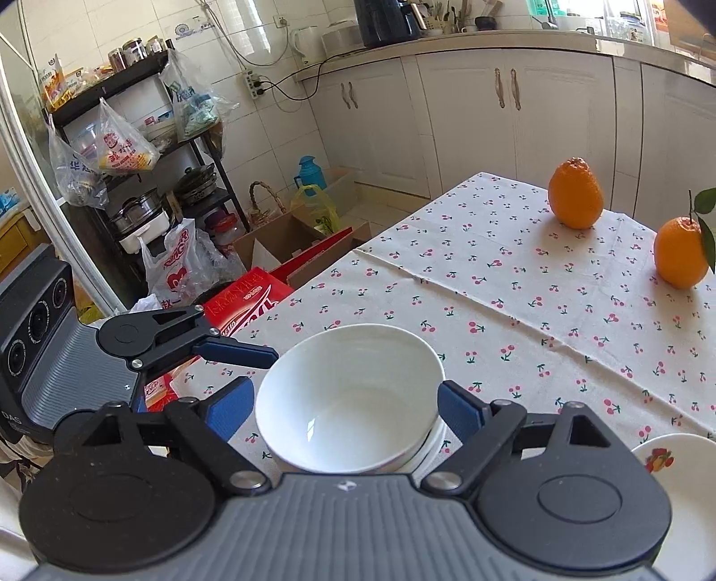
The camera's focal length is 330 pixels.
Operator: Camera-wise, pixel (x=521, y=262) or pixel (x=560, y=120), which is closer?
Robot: Pixel (x=521, y=262)
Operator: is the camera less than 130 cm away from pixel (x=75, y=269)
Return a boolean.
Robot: True
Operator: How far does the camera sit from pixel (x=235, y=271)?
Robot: 122 cm
